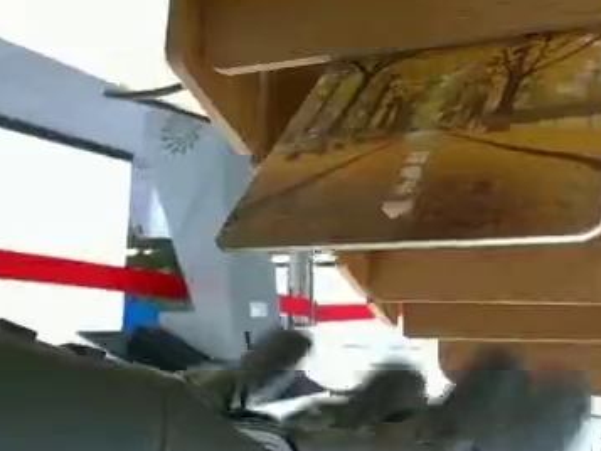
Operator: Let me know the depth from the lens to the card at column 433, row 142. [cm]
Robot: 10.3 centimetres
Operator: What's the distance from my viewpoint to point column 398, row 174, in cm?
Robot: 10.0 centimetres
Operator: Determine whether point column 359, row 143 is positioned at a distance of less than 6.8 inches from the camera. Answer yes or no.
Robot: yes
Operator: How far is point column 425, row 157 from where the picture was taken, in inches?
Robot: 4.0 inches
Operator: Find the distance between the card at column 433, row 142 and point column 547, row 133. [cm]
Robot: 1.6 centimetres
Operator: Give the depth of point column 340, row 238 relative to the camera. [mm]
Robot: 94 millimetres
